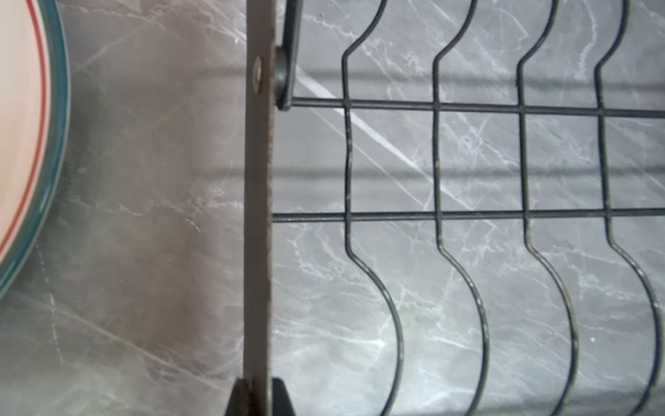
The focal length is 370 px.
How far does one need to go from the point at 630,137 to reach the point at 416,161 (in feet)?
0.357

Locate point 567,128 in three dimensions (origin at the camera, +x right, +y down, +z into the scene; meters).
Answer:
(0.104, -0.035, 0.191)

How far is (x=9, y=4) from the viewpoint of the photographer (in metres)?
0.102

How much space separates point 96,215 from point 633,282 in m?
0.235

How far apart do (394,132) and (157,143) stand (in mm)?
98

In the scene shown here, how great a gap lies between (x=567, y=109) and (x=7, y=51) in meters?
0.232

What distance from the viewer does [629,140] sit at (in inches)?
7.96

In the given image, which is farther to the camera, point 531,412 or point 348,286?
point 531,412

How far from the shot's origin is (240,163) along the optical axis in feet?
0.465

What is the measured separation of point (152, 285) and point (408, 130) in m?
0.120

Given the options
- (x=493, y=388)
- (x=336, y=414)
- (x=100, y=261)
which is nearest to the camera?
(x=100, y=261)

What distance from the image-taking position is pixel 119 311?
0.125 m

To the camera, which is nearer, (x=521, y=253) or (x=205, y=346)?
(x=205, y=346)

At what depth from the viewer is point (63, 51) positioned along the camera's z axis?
0.102 metres

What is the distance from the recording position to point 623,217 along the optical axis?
0.199 metres

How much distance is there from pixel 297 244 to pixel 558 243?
0.119 metres

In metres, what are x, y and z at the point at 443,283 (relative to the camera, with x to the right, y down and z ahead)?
(0.044, 0.029, 0.168)

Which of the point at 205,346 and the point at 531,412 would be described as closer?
the point at 205,346

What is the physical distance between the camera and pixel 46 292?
0.117 m

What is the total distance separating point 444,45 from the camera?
0.173 metres

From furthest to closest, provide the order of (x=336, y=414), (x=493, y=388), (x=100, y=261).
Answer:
(x=493, y=388), (x=336, y=414), (x=100, y=261)

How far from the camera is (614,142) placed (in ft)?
0.653

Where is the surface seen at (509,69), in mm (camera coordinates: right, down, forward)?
(77, -59, 183)
